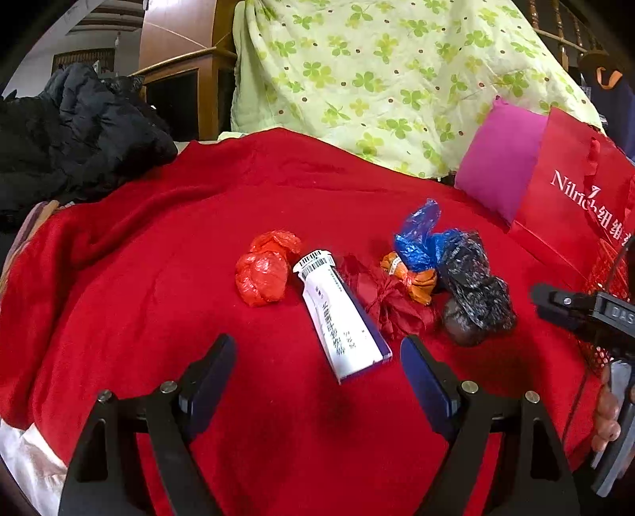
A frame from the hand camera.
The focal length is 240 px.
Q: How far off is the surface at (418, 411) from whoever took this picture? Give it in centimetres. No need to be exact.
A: 16 centimeters.
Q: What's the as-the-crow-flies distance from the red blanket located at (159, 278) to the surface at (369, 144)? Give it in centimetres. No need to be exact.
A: 77 centimeters.
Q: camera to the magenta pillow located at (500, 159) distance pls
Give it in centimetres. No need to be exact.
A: 46 centimeters.
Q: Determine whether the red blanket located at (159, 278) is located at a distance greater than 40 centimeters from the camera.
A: No.
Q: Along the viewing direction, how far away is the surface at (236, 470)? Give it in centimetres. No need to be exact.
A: 12 centimeters.
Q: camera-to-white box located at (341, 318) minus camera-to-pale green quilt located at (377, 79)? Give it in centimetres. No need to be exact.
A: -53 centimeters.
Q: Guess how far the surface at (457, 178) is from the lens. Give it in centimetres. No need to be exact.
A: 66 centimeters.
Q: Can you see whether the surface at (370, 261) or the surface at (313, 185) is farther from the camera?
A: The surface at (313, 185).
